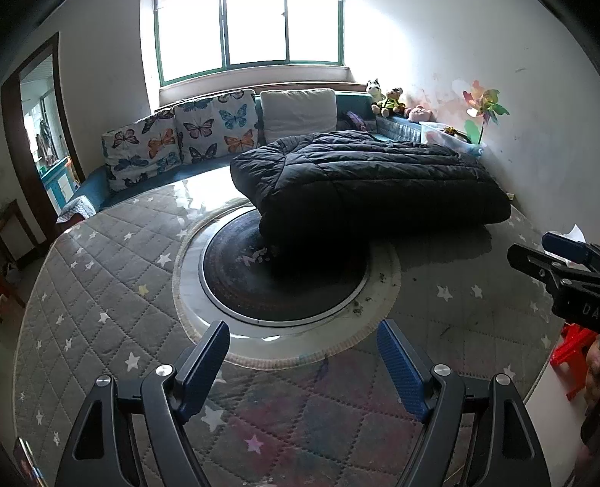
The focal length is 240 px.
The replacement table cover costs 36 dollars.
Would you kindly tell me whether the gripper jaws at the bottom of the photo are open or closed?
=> Open
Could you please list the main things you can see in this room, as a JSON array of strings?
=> ["window", "sofa", "butterfly-patterned cushions", "plain pale cushion", "dark quilted item", "table with a star-patterned cover", "stuffed toys", "colorful pinwheel"]
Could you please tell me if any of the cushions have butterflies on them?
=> Yes, some of the cushions have butterflies on them.
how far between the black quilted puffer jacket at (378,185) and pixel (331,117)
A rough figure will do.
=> 1.9 m
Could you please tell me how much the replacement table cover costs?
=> 36 dollars
